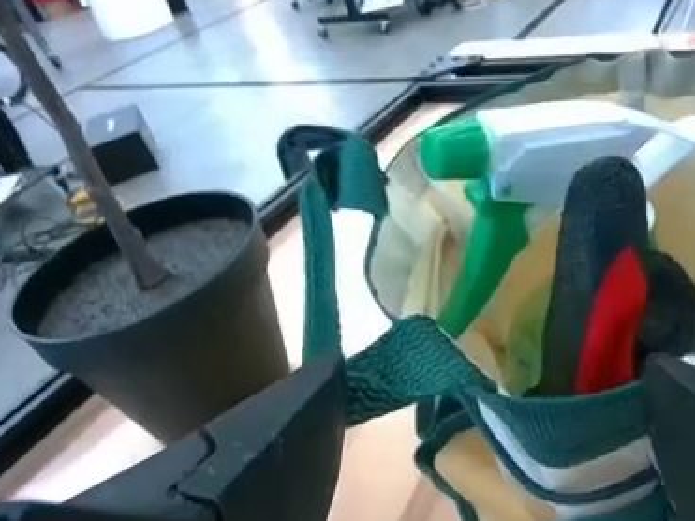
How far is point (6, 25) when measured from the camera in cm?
24.8

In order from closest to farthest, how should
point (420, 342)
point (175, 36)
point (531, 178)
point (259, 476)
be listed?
1. point (259, 476)
2. point (420, 342)
3. point (531, 178)
4. point (175, 36)

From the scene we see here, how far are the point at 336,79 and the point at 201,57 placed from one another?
5.600 feet

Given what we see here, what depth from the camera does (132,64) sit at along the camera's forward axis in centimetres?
527.3

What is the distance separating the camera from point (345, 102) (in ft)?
10.767

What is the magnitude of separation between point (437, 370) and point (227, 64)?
4710 millimetres

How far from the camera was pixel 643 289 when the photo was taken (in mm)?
132

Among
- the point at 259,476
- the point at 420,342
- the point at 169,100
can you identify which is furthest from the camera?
the point at 169,100

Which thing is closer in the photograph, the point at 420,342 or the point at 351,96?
the point at 420,342

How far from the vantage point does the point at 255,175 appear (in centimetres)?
285.4

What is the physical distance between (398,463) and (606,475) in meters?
0.172

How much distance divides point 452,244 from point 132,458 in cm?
23.5

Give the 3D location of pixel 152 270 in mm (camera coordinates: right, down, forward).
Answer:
(-92, 5, 311)

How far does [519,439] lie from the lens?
12.1cm

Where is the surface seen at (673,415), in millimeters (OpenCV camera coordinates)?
(50, 24, 87)

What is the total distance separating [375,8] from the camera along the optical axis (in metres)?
4.237

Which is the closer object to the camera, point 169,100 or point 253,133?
point 253,133

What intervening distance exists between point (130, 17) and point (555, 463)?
6.269 m

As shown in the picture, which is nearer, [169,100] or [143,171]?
[143,171]

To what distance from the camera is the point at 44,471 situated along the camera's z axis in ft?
1.173

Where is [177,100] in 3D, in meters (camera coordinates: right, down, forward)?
(-1.074, -1.030, 4.135)

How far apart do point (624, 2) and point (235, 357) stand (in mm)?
3784

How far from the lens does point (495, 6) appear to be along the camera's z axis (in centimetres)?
395.5
